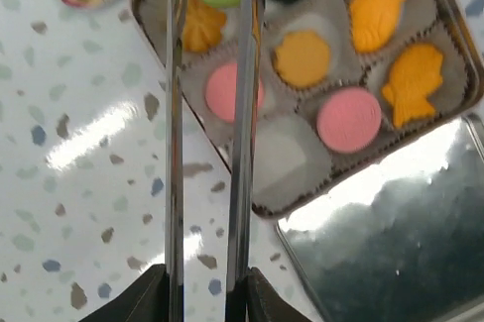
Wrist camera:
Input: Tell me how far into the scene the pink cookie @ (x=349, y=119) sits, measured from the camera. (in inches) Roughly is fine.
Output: The pink cookie @ (x=349, y=119) appears at a camera distance of 11 in.
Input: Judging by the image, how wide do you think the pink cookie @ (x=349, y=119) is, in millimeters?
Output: The pink cookie @ (x=349, y=119) is roughly 45 mm across.
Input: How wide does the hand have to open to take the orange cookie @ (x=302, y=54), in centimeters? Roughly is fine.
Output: The estimated width of the orange cookie @ (x=302, y=54) is 4 cm.
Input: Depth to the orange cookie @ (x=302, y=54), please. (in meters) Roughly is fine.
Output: The orange cookie @ (x=302, y=54) is at a depth of 0.28 m.
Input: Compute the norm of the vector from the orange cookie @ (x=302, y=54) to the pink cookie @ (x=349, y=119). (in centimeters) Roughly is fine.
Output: The actual distance between the orange cookie @ (x=302, y=54) and the pink cookie @ (x=349, y=119) is close to 6 cm.
